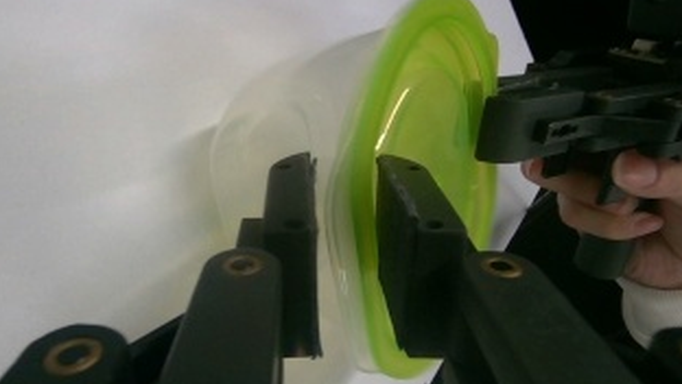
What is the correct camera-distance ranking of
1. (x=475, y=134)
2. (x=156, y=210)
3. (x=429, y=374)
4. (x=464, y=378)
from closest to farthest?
1. (x=464, y=378)
2. (x=156, y=210)
3. (x=475, y=134)
4. (x=429, y=374)

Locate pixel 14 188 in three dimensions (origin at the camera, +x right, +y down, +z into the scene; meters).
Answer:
(-0.078, -0.001, 0.108)

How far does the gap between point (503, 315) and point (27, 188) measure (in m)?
0.109

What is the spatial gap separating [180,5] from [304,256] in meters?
0.121

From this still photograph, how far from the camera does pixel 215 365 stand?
0.053 metres

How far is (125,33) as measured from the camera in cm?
14.2

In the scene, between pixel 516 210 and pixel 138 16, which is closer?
pixel 138 16

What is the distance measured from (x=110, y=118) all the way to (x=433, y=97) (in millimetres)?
103

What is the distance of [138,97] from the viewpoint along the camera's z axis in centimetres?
14.1

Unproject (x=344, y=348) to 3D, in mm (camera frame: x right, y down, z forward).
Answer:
(1, 61, 183)

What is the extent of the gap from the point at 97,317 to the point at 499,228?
28.1 cm

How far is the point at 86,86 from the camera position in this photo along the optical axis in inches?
5.05

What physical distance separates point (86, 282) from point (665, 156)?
0.657 ft

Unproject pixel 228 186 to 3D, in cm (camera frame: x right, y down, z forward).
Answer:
(-3.8, -0.2, 15.8)

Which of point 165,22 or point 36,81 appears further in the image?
point 165,22

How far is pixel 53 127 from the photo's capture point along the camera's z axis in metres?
0.118

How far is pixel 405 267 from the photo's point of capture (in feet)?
0.282

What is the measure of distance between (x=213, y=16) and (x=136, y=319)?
111 mm

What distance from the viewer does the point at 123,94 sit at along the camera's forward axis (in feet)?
0.448

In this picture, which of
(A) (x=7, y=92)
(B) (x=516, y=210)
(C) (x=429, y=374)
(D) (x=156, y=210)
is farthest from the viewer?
(B) (x=516, y=210)

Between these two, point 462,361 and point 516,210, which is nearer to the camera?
point 462,361

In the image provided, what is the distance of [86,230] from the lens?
118 mm

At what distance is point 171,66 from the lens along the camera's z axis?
0.153 m
